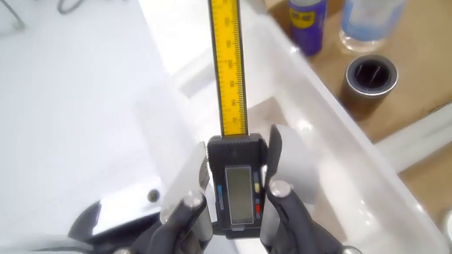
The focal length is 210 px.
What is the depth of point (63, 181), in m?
1.401
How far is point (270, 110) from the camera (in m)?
0.309
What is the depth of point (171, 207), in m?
0.085
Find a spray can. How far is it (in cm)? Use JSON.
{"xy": [308, 14], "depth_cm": 23.4}
